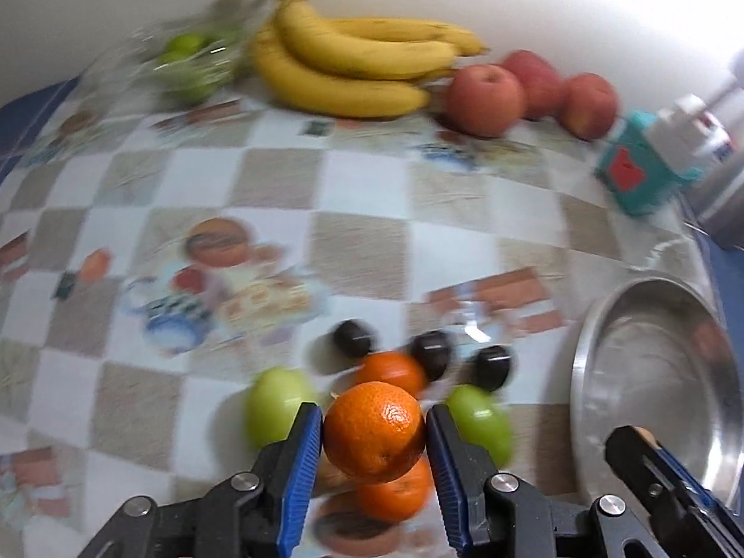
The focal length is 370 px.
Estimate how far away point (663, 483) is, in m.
0.086
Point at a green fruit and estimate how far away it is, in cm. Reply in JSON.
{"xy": [481, 419], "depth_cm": 17.5}
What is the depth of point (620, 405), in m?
0.216
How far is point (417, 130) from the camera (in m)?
0.287
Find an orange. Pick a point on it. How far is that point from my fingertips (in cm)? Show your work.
Where the fingertips would meet: pixel (368, 411), depth ≈ 13.1 cm
Orange: pixel (374, 431), depth ≈ 10.8 cm
Ahead = object depth - fingertip depth = 10.8 - 13.1 = -2.3 cm
Right of the fingertips ≈ 0.2 cm
Down from the fingertips ≈ 0.0 cm
Total distance = √(ahead² + right² + down²) = √((-2.3)² + 0.2² + 0.0²) = 2.3 cm
